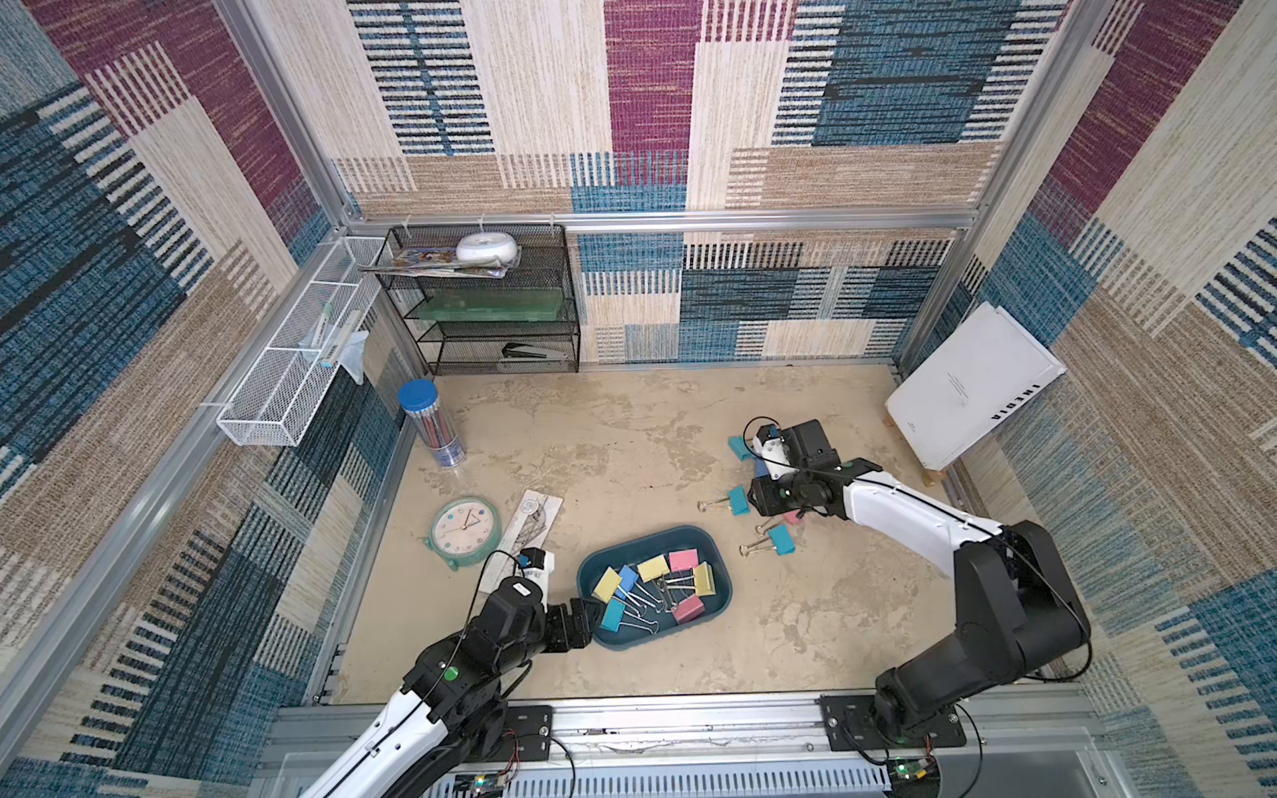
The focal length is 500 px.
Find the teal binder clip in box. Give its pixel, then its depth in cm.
(614, 610), 84.5 cm
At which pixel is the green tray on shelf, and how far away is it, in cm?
(493, 306), 98.5 cm
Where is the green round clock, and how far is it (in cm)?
(465, 531), 93.6 cm
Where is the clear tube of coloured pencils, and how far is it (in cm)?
(418, 398), 92.9 cm
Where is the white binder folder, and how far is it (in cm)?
(966, 385), 90.8 cm
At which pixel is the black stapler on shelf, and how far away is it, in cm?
(511, 349), 111.7 cm
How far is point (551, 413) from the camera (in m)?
1.145
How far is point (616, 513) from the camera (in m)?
0.978
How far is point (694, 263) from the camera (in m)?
1.062
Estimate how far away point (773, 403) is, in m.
1.161
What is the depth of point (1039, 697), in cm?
80.2
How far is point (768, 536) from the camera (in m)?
0.950
